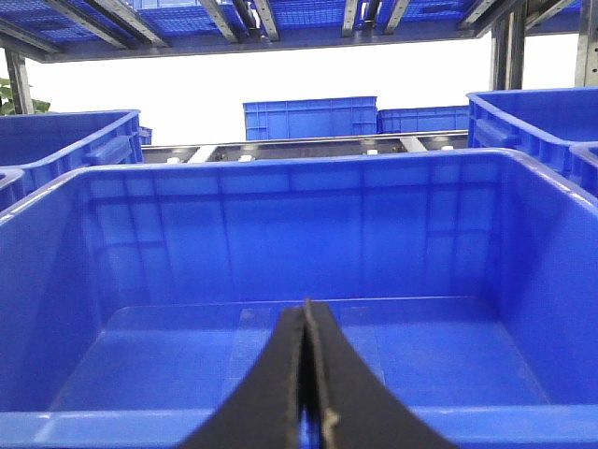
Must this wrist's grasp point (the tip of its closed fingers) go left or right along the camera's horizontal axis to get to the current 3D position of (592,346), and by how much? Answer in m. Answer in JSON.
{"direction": "right", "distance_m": 0.193}

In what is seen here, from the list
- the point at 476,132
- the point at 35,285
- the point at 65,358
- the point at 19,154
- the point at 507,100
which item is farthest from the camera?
the point at 19,154

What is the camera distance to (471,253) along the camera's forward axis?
1.556 feet

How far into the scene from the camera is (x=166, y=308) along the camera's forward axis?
508 mm

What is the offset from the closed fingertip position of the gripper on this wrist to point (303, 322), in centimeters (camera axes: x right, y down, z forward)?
(-0.1, -0.8, -1.5)

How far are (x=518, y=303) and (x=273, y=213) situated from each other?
241 millimetres

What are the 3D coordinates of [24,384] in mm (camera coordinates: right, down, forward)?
(-205, 129, 351)

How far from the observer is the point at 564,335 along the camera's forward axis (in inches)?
13.36

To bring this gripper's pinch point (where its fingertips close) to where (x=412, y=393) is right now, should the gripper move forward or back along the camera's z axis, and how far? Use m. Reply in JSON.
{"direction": "forward", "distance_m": 0.266}

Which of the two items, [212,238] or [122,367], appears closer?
[122,367]

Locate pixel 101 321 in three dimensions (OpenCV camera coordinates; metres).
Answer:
(-0.201, 0.111, 0.478)

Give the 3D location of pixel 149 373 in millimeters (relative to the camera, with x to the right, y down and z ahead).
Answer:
(-132, 144, 419)

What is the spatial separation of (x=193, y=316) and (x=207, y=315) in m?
0.015

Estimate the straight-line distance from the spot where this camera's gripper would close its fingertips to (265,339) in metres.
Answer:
0.355

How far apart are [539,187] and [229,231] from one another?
0.284 metres

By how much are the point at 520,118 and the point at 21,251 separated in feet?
2.375

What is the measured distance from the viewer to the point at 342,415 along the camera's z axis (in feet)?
0.226

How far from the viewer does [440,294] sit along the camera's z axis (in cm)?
49.3

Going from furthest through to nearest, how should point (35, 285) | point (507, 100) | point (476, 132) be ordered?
point (507, 100), point (476, 132), point (35, 285)

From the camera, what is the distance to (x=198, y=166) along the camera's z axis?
1.468 feet

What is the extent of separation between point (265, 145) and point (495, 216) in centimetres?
76.6

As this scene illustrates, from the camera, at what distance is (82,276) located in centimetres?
44.6

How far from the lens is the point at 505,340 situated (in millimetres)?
429

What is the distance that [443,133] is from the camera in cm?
113.6

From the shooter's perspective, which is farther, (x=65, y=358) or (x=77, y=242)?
(x=77, y=242)

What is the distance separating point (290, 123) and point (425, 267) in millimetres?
1126

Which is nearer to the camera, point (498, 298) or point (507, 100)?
point (498, 298)
